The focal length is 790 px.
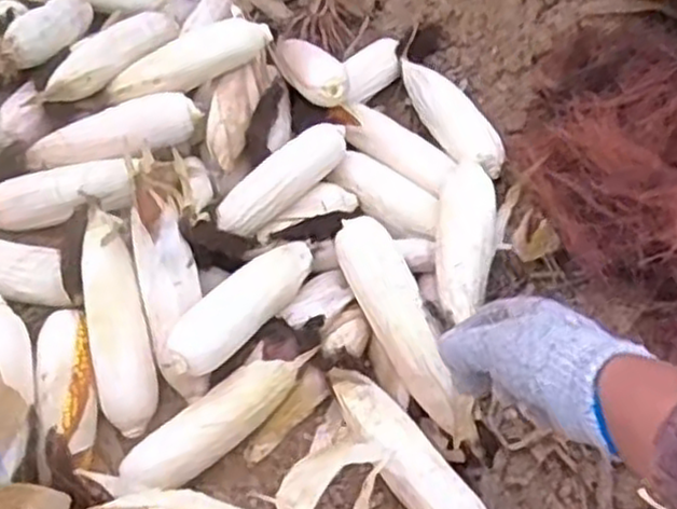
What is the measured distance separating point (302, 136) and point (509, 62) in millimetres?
303

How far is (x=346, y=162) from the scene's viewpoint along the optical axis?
933mm

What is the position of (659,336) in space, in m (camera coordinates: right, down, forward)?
(0.312, 0.080, 0.774)

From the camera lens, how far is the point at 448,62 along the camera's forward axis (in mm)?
1023

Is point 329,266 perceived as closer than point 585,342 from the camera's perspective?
No

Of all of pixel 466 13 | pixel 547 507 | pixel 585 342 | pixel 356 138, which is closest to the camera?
pixel 585 342

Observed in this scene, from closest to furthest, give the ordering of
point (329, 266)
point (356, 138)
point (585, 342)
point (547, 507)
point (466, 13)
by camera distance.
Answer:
point (585, 342), point (547, 507), point (329, 266), point (356, 138), point (466, 13)

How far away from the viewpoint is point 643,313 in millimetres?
783

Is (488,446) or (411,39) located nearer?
(488,446)

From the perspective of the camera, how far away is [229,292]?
785mm

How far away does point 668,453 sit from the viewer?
397 mm

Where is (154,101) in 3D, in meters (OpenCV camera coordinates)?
(-0.212, -0.176, 0.909)

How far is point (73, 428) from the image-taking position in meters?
0.71

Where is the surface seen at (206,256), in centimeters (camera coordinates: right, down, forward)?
(-13.9, 0.2, 83.3)

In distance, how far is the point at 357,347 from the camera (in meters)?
0.81

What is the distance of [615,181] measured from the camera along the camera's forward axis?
2.623ft

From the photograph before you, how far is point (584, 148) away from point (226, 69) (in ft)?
1.37

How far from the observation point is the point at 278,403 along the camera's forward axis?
2.531 ft

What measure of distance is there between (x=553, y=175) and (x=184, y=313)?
41.6 cm

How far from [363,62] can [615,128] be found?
335mm

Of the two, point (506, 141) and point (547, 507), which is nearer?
point (547, 507)

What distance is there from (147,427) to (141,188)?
23.5 centimetres

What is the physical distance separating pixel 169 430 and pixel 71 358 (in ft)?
0.41
